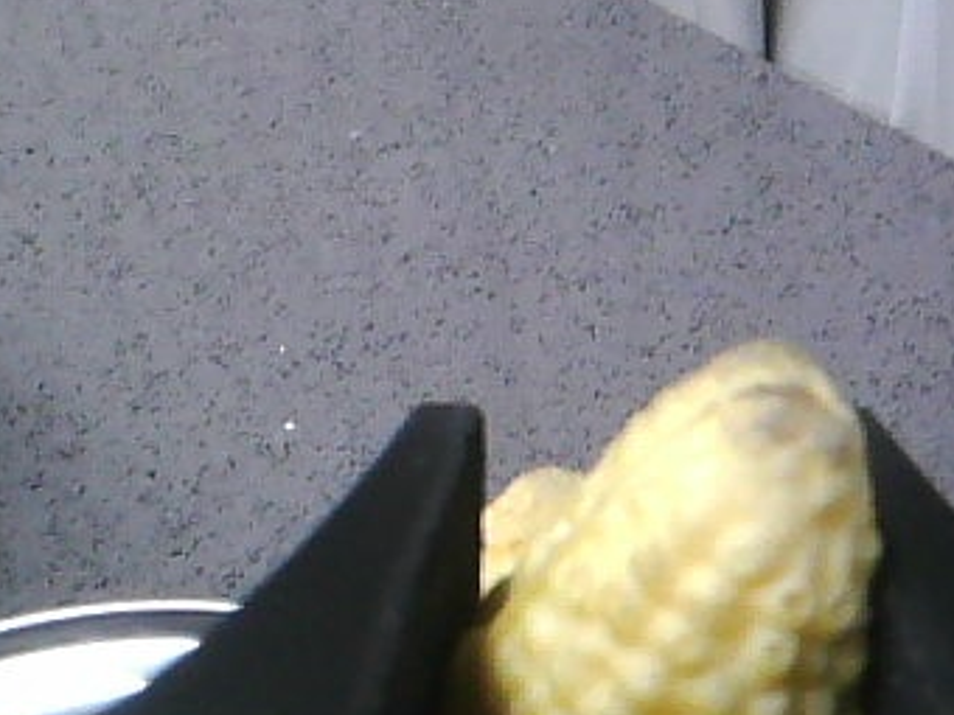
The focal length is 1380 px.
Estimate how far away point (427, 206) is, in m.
0.526
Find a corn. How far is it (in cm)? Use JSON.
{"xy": [657, 668], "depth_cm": 7.7}
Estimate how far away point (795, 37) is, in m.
0.568
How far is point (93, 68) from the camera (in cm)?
59.4
